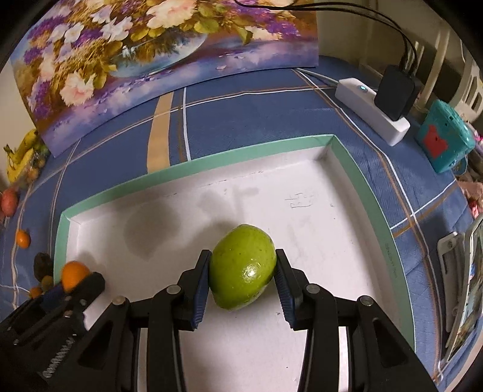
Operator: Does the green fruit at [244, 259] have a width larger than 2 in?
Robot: Nope
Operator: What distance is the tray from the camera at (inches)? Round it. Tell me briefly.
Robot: I'd estimate 6 in.
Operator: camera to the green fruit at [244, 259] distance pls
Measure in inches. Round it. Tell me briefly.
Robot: Roughly 4 in from the viewpoint.
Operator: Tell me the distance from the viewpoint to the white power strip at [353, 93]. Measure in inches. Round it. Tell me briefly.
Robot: The camera is 7 in from the white power strip at [353, 93].
